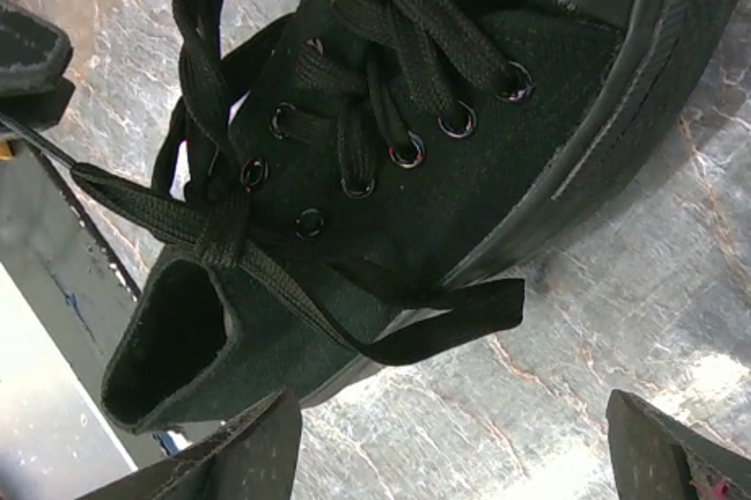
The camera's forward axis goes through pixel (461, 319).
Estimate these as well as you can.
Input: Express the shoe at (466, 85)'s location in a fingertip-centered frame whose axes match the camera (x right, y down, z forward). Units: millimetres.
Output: [3, -71, -12]
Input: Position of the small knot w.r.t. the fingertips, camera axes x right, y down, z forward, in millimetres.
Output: [-55, -38, 1]
